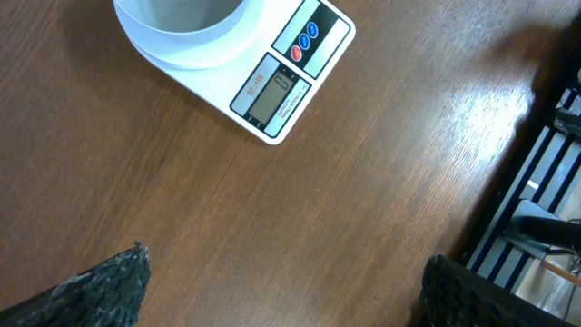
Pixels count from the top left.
1. For this image, determine the depth of the point at column 278, row 198. Answer in a sentence.
Judging by eye, the point at column 278, row 198 is 31.0 cm from the camera.
2. What's the distance from my viewpoint to the point at column 311, row 160? Answer in a sentence.
The point at column 311, row 160 has a depth from the camera of 31.2 cm.
3. Tell me the distance from the viewpoint to the point at column 113, row 248. Answer in a sentence.
The camera sees the point at column 113, row 248 at a depth of 30.1 cm.
4. Where along the depth axis is the point at column 222, row 108, counting from the camera? Answer in a sentence.
The camera depth at the point at column 222, row 108 is 28.7 cm.
5. How far is the point at column 196, row 165 from where the picture was taken? Answer in a sentence.
From the viewpoint of this photo, the point at column 196, row 165 is 30.7 cm away.
6. What's the as-the-crow-flies distance from the point at column 113, row 248 to the point at column 278, row 198? Answer in a sentence.
Going straight from the point at column 113, row 248 to the point at column 278, row 198 covers 17.8 cm.
7. Would the point at column 462, row 247 be more than 80 cm from the camera in this shot?
No.
